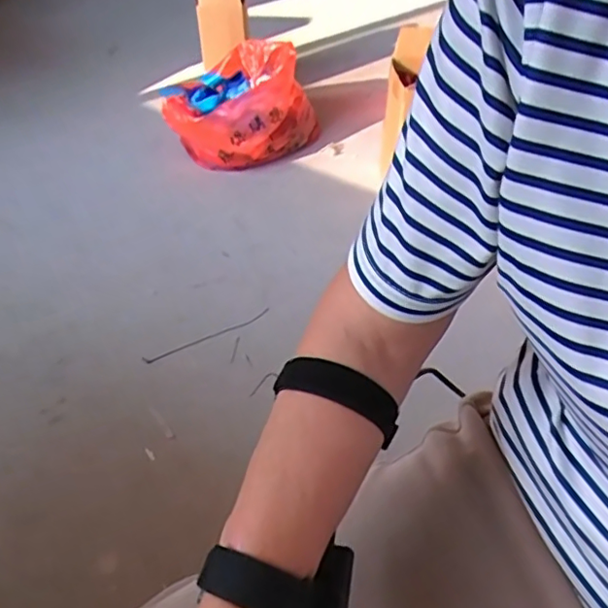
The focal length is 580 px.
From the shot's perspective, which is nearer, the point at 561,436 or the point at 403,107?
the point at 561,436

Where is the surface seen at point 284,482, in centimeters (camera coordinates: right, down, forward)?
(-1.0, 9.1, 30.0)

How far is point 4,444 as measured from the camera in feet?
3.31

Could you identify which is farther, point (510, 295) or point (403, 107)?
point (403, 107)

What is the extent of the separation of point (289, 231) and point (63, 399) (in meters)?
0.62

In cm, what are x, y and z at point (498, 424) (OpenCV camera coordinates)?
(13.1, 8.1, 39.2)

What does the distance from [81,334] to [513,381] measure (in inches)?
39.45

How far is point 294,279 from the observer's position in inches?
51.24

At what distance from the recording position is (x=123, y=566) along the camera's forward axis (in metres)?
0.88

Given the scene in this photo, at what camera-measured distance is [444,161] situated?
26.3 cm

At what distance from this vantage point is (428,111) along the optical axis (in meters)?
0.27

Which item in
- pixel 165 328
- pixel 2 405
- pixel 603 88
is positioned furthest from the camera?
pixel 165 328

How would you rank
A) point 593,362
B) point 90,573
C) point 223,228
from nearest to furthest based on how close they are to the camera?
point 593,362 → point 90,573 → point 223,228

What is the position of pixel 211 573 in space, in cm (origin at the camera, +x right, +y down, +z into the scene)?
(-4.5, 13.2, 28.6)

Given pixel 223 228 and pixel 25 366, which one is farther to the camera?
pixel 223 228

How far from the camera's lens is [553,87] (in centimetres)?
21.4

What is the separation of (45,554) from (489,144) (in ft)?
2.94

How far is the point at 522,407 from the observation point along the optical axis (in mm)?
376

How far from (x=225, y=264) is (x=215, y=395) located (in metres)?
0.37

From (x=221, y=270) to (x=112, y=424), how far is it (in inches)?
16.79

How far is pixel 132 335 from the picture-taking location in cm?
120.7

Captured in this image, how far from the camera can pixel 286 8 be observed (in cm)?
213.9

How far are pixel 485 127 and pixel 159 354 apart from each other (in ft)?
3.32
